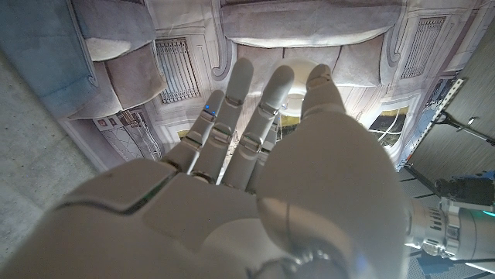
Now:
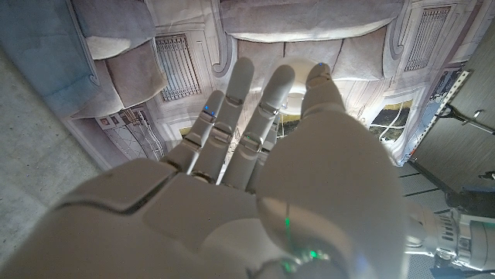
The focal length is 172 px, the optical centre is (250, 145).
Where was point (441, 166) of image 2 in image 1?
[436, 171]
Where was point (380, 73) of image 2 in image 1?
[378, 79]
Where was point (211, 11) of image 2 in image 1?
[212, 16]
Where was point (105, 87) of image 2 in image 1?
[104, 89]
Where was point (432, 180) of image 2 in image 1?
[428, 186]
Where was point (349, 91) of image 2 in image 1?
[347, 97]
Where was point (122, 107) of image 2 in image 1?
[120, 108]
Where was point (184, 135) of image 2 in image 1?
[182, 137]
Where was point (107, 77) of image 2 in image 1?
[106, 78]
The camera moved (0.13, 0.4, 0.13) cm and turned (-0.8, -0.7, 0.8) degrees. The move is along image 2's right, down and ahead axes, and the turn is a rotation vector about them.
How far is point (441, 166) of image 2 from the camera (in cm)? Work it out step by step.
In image 1: (436, 171)
Lens distortion: small
Without the rotation = (436, 171) rotated by (0.8, 0.7, -0.8) degrees = (441, 166)
Shift in x = 441 − 441 = 0 px, too small to triangulate
Depth by eye ≈ 161.3 cm
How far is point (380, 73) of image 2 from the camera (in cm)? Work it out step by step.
In image 1: (378, 79)
Lens distortion: small, but non-square pixels can throw off triangulation
Depth by eye ≈ 65.6 cm
